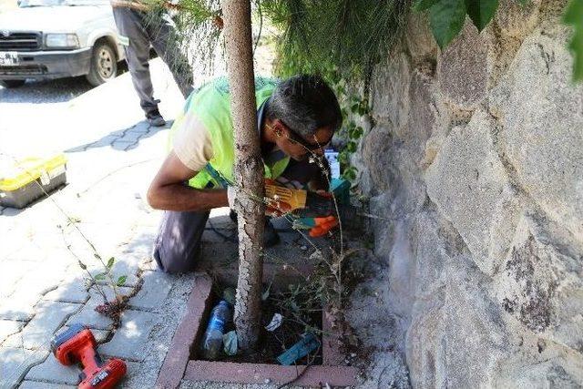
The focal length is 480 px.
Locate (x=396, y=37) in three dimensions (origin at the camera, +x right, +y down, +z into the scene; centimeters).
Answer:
(39, -58, 179)

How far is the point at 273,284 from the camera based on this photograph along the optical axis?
2477 mm

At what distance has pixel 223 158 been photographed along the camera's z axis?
83.5 inches

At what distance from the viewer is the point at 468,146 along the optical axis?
1320mm

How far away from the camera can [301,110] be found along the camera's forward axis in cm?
192

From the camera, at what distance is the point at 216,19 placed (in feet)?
5.57

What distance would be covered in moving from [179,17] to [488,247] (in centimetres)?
129

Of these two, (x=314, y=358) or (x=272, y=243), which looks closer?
(x=314, y=358)

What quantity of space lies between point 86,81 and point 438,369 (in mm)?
6458

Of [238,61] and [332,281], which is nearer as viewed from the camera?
[238,61]

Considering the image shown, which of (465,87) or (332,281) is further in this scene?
(332,281)

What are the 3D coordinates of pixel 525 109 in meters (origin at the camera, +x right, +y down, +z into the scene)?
(0.50, -0.18, 1.03)

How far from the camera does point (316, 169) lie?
8.59 ft

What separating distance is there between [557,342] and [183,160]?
155 cm

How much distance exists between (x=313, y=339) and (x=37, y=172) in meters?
2.22

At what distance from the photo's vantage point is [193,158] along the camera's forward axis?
6.79 ft

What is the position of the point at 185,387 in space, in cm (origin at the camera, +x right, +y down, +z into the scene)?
(-40, 74, 185)

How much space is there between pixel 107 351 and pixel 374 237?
135 centimetres

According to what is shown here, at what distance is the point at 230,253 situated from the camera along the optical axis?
2.58 metres

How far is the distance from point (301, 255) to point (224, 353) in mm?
653

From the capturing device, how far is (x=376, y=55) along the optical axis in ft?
6.15

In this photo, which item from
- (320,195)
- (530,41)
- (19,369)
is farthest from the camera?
(320,195)

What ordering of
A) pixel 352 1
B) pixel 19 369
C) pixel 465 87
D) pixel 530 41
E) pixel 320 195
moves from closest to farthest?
pixel 530 41
pixel 465 87
pixel 352 1
pixel 19 369
pixel 320 195
